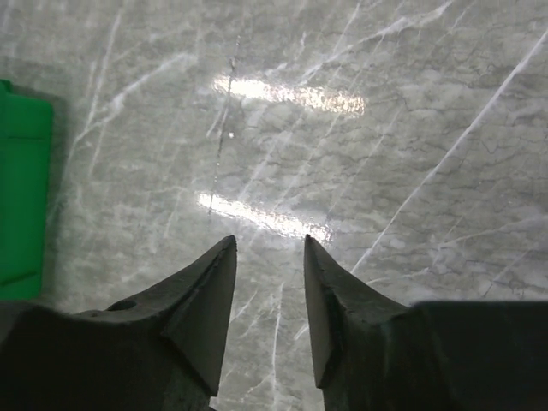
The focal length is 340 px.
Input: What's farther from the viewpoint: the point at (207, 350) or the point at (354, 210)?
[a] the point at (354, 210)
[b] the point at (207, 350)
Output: a
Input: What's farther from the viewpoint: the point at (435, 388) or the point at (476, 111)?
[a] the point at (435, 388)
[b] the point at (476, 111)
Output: b
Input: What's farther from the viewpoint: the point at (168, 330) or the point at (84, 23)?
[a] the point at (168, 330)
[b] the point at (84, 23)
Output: b
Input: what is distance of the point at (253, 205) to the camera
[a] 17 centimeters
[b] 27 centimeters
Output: b
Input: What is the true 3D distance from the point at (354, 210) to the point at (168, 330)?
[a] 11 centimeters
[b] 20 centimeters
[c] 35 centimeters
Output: b
